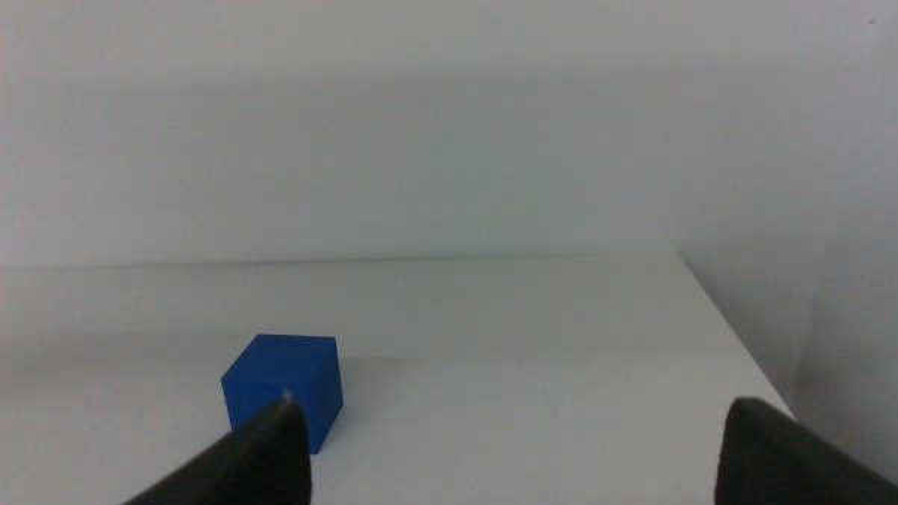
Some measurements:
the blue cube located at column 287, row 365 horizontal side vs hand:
left
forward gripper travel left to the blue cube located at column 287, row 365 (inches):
9.8
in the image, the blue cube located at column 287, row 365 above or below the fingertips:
above
